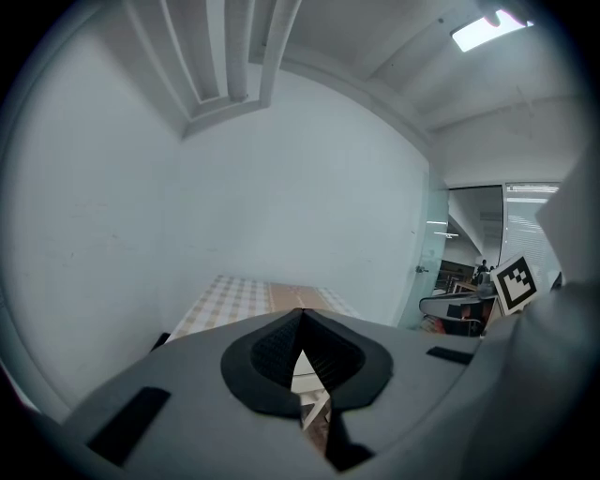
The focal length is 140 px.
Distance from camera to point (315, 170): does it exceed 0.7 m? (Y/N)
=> Y.
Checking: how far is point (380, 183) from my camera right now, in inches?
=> 46.3 in.
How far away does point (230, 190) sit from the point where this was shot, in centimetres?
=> 82.3 cm.
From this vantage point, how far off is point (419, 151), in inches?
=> 54.2 in.
